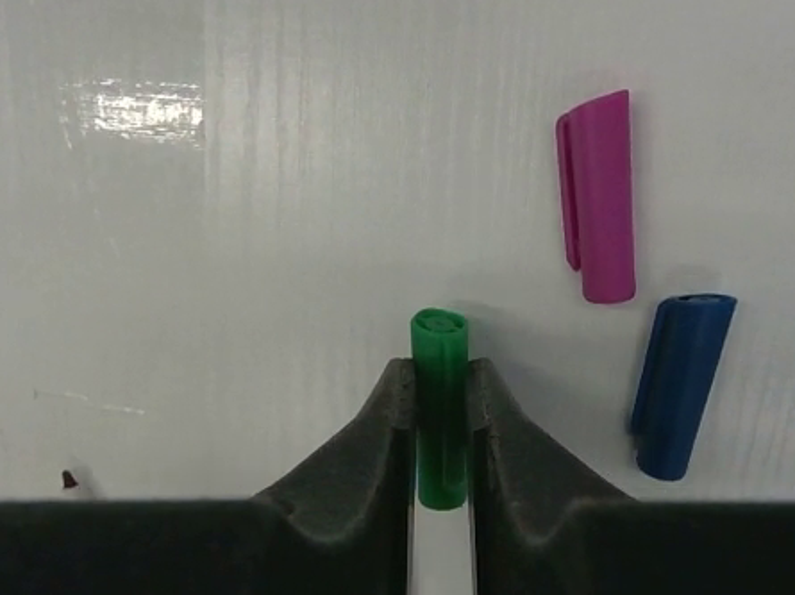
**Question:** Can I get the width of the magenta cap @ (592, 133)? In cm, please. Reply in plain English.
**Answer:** The magenta cap @ (592, 133) is roughly 1.3 centimeters across.

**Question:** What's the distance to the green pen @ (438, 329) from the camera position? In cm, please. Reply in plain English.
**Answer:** From the viewpoint of this photo, the green pen @ (438, 329) is 14.1 centimeters away.

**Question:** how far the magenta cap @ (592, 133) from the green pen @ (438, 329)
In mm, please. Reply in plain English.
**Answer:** distance from the magenta cap @ (592, 133) to the green pen @ (438, 329) is roughly 49 millimeters

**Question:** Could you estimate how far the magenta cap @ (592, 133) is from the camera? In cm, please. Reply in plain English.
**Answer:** The magenta cap @ (592, 133) appears at a camera distance of 13.5 centimeters.

